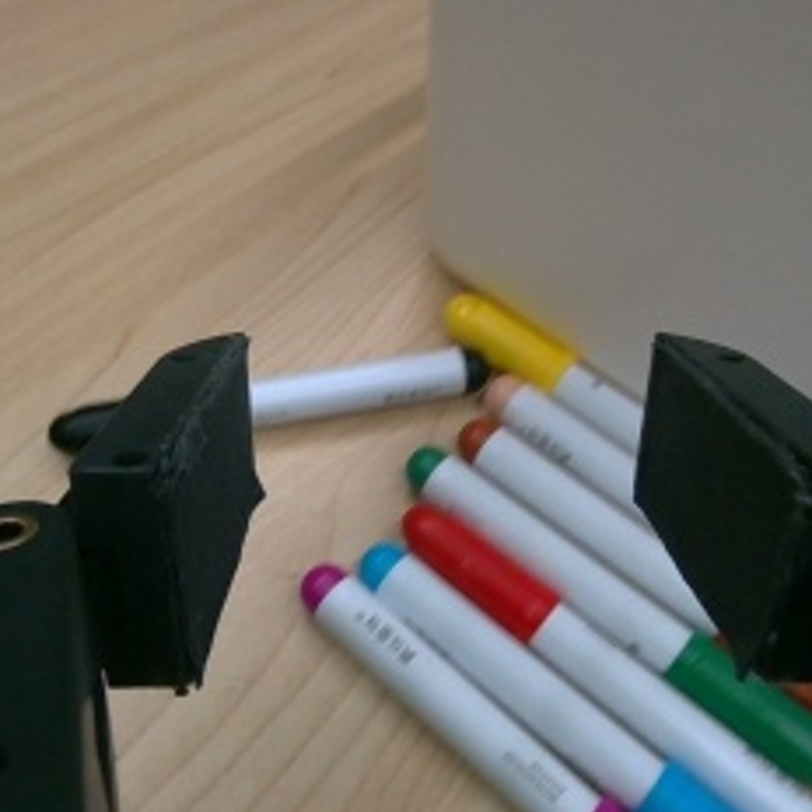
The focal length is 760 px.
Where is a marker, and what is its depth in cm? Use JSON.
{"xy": [498, 747], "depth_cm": 17.8}
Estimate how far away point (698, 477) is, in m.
0.096
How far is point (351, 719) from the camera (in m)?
0.193
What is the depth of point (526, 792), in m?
0.174
